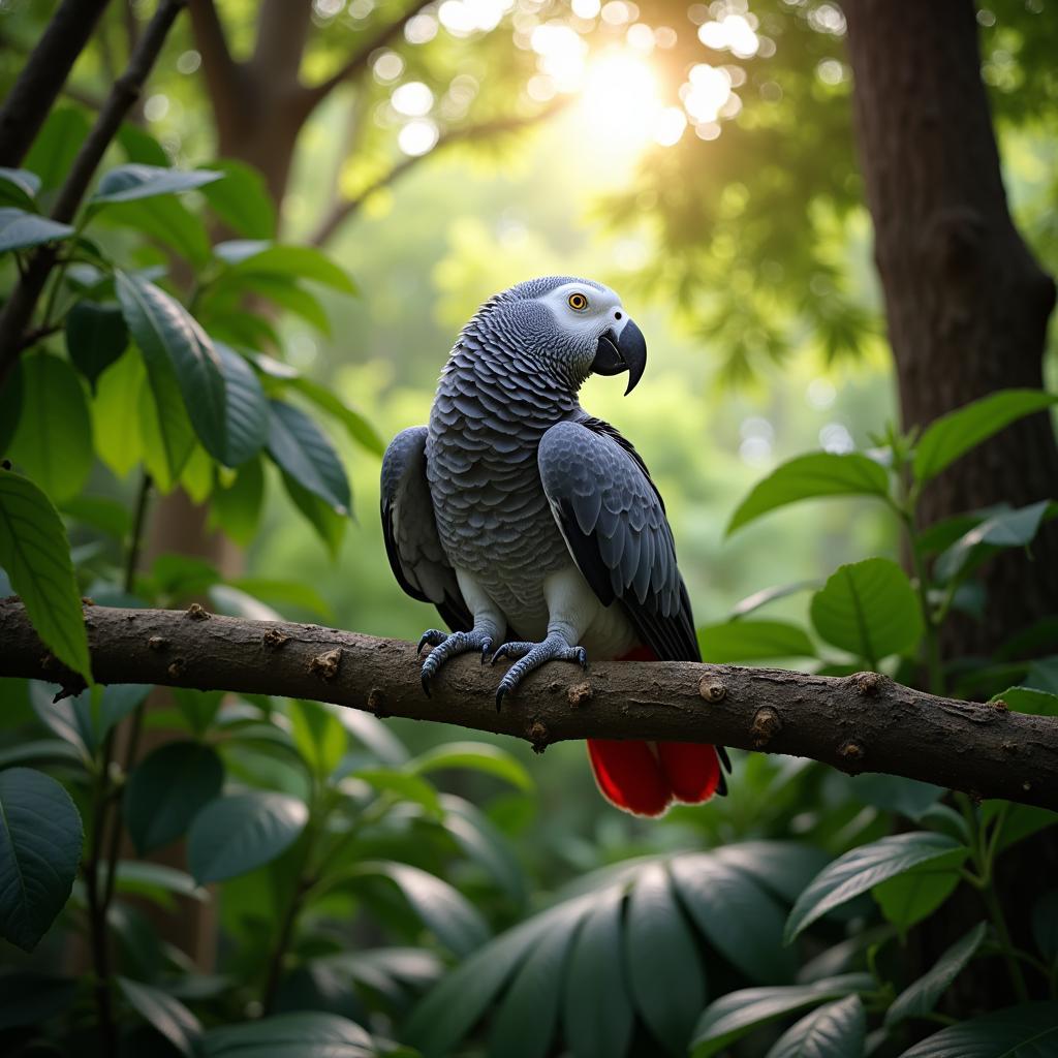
1. need width of the parrot @ (x=545, y=522)
(A) 15.5 cm (B) 26.0 cm
A
2. depth of the large green leaf @ (x=179, y=354)
(A) 48.7 cm (B) 72.3 cm (C) 107.4 cm
B
